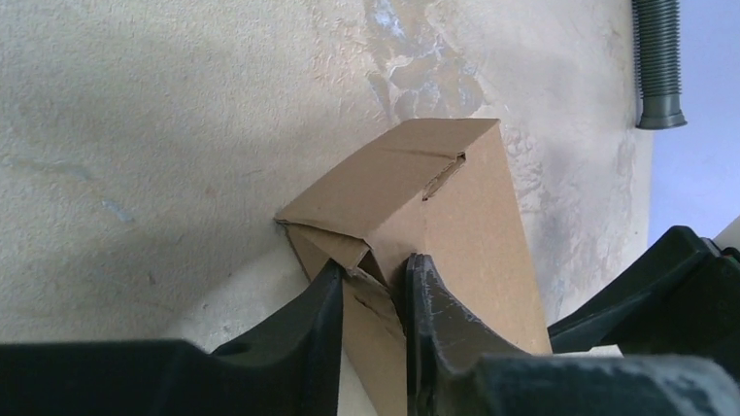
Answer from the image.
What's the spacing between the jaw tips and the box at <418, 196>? 26 mm
